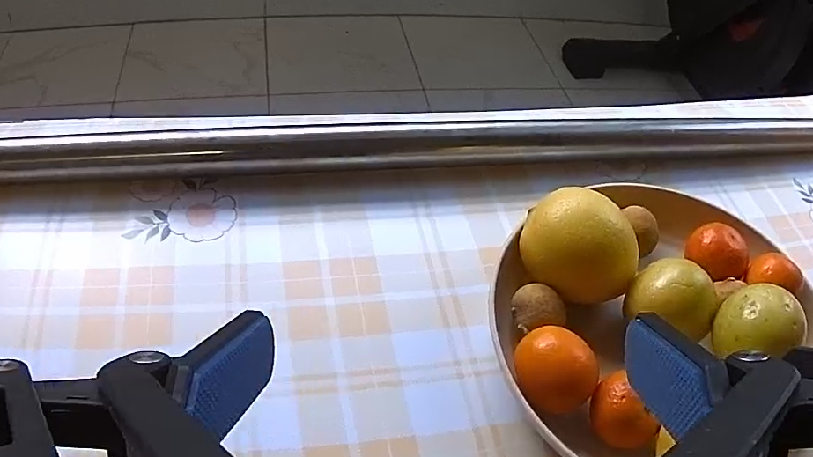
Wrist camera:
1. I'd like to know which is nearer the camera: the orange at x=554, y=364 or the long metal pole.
the orange
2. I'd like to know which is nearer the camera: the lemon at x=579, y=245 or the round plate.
the lemon
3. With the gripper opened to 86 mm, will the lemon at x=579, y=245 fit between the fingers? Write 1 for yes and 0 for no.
1
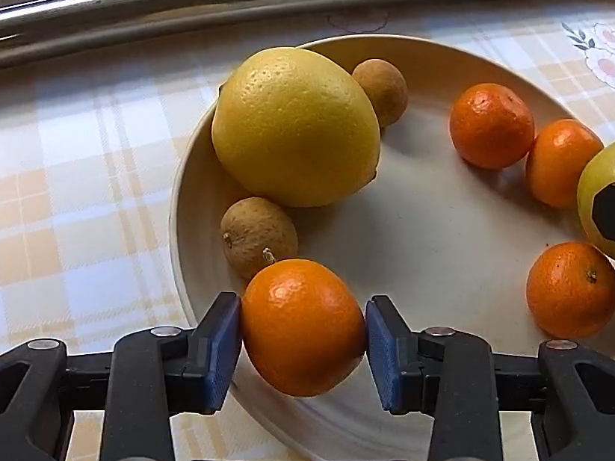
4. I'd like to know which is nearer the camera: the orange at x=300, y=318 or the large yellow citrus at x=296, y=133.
the orange
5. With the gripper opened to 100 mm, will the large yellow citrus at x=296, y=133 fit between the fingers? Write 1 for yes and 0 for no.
1
